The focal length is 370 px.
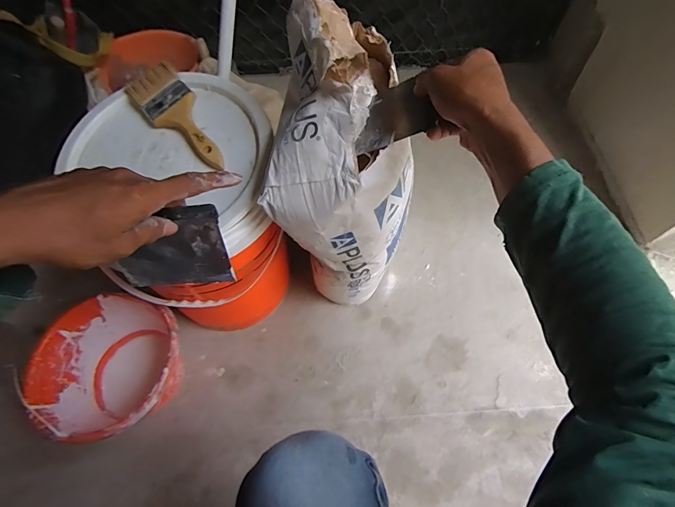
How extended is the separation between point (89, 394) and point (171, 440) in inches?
6.99

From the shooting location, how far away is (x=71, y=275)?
2.604 feet

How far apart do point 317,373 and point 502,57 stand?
1225 millimetres

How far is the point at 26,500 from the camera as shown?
63.3cm

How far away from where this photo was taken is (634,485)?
190mm

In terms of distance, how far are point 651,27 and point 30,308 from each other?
58.48 inches

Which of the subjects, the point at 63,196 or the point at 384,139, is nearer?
the point at 63,196

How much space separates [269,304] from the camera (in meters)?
0.784

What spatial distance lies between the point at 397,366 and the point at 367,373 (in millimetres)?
62

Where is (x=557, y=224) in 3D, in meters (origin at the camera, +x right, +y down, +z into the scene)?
(0.162, -0.021, 0.270)

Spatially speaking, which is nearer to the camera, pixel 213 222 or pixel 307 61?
pixel 213 222

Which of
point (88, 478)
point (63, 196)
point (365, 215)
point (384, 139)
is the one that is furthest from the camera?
point (88, 478)

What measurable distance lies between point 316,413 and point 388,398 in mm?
146

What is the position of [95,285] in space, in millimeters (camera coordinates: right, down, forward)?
(-555, 74, 842)

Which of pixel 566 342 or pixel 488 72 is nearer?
pixel 566 342

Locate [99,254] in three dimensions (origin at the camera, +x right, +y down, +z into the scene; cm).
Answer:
(-17.9, 0.1, 27.7)

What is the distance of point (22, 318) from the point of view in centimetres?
75.9

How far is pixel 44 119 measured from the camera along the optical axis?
31.73 inches

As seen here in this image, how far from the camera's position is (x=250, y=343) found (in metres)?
0.784

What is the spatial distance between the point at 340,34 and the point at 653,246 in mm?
874

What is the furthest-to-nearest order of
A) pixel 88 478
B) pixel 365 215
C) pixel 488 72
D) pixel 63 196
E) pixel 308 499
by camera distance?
pixel 88 478 → pixel 365 215 → pixel 488 72 → pixel 308 499 → pixel 63 196

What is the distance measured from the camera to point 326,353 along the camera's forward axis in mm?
770

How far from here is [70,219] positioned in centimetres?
26.0
